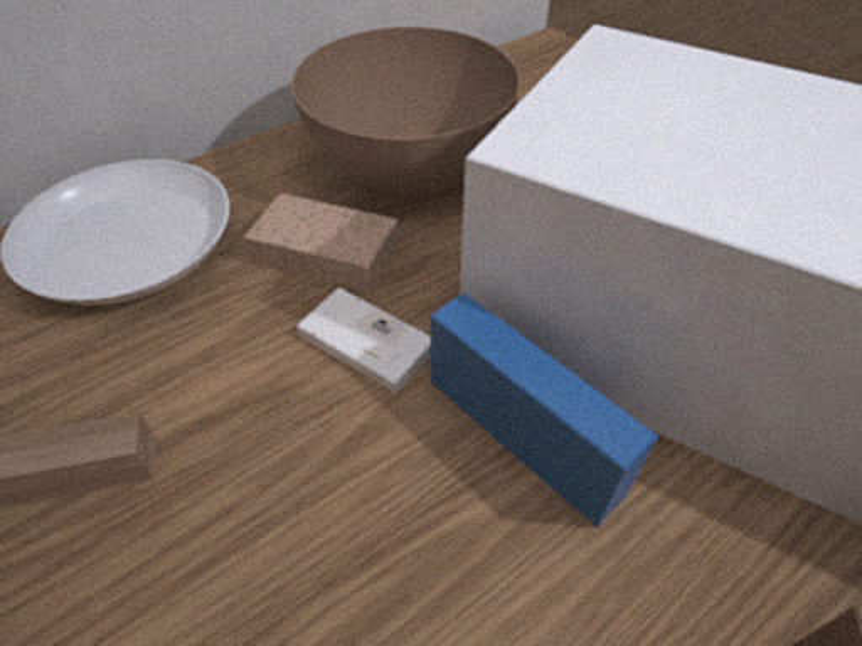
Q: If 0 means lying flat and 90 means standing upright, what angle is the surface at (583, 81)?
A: About 0°
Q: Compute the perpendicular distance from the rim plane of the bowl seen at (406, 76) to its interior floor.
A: About 5.7 centimeters
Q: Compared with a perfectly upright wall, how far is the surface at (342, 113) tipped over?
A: About 32°
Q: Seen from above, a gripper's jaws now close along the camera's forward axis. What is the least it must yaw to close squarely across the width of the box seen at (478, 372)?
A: About 47°
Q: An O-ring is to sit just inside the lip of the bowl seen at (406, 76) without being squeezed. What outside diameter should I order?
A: About 12.6 centimeters
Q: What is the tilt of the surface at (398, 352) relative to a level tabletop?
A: About 0°
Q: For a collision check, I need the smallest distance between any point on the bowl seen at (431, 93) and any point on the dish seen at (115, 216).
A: About 5.8 centimeters
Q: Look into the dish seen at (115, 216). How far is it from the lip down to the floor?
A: About 1.4 centimeters
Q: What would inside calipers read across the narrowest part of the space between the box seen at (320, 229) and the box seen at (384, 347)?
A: About 0.8 centimeters
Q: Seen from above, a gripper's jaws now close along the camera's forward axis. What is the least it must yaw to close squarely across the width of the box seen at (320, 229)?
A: About 19°
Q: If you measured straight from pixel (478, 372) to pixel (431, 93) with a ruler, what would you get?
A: About 23.7 centimeters
